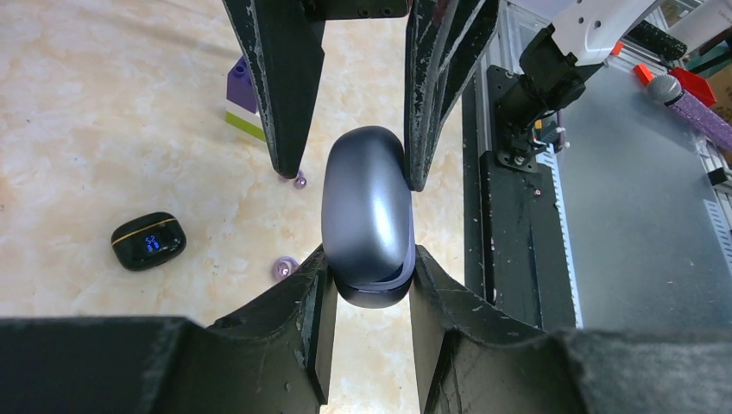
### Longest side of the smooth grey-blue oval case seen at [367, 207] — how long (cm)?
6.0 centimeters

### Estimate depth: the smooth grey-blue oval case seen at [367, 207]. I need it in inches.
4.4 inches

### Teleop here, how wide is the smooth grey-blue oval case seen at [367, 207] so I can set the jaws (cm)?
3.0 centimeters

